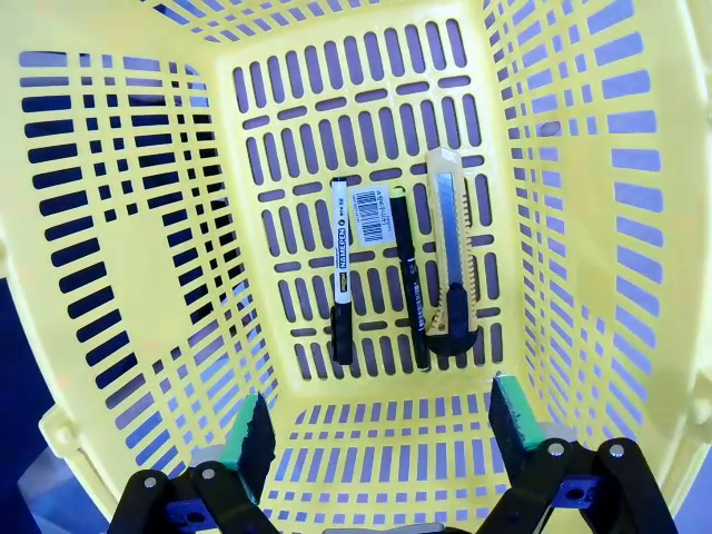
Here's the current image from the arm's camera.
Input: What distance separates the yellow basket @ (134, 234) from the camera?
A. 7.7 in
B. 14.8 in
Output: A
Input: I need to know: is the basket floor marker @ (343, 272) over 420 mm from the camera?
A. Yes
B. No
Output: B
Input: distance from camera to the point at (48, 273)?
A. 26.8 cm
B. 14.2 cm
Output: B
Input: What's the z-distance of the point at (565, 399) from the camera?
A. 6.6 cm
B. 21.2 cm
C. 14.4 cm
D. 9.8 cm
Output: B
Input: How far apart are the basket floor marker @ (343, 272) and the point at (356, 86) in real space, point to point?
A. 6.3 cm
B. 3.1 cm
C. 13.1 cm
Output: C
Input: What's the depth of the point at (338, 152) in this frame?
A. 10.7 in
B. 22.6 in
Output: A
